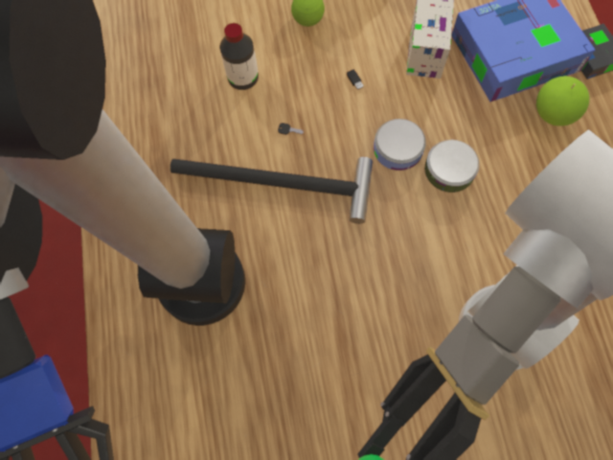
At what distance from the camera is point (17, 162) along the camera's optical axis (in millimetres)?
338

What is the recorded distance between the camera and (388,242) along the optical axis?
2.964 feet

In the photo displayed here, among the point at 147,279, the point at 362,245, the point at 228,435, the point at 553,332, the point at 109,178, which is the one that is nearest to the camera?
the point at 109,178

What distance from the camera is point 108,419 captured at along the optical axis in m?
0.82

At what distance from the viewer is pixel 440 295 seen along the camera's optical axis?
0.87 metres

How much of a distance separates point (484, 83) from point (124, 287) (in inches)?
27.78

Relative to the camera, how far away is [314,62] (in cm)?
103.4

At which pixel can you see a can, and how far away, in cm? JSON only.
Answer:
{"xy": [451, 166], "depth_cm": 91.1}

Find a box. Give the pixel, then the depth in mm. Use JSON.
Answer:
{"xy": [430, 37], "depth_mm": 949}

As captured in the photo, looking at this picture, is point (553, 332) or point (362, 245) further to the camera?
point (362, 245)

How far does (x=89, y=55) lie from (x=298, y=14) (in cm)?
77.0

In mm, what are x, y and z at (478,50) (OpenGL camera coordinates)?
(298, 311, -970)

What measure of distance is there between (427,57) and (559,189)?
597 mm

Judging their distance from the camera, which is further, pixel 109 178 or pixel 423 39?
pixel 423 39

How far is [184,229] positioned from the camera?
61.1 centimetres

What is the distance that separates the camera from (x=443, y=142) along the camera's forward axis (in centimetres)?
92.8

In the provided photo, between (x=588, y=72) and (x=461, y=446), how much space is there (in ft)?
2.62

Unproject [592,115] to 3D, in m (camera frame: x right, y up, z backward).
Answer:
(0.500, 0.200, -0.979)

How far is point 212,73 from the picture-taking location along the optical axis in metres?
1.03
